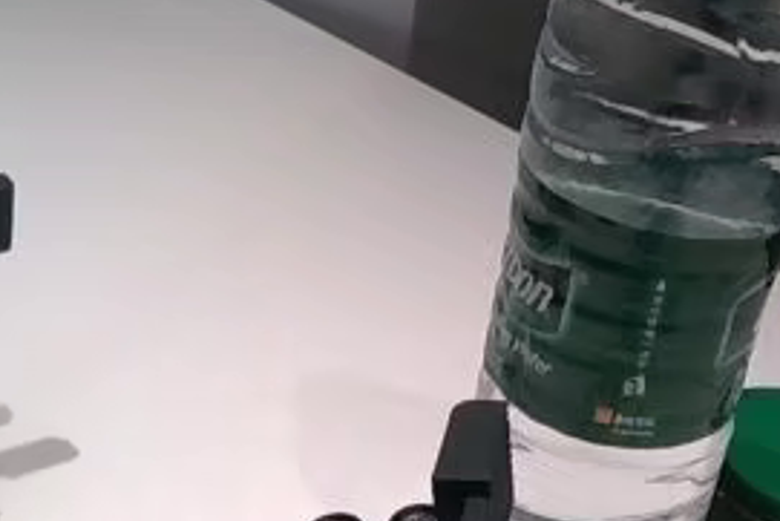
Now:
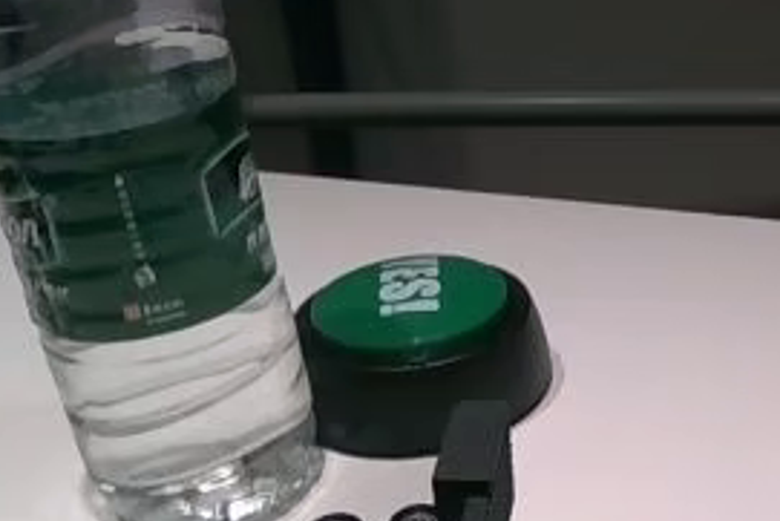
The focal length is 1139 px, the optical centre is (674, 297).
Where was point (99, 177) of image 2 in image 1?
[642, 275]
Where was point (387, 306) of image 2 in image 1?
out of view
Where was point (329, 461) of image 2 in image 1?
out of view
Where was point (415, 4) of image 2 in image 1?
out of view
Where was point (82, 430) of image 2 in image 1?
hidden
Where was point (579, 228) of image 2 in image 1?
out of view
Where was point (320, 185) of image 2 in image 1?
hidden
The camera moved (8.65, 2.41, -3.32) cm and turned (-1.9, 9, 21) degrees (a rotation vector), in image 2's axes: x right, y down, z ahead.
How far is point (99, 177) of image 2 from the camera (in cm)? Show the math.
Match in image 1: (642, 275)
Lens distortion: small
With the camera's turn undone = (642, 275) rotated by (1.9, -9, -21) degrees = (452, 283)
Parallax in x = 452 - 99 = 353 px
Pixels from centre = 452 - 674 = -222 px
Depth = (focal length × move right - pixels from centre × move ahead) / parallax = (1139 × 8.65 - (-222) × (-3.32)) / 353 = (9852.35 - 737.04) / 353 = 9115.31 / 353 = 25.8 cm
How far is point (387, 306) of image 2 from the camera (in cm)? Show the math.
Match in image 1: out of view, so can't triangulate
Depth by eye ≈ 34.9 cm
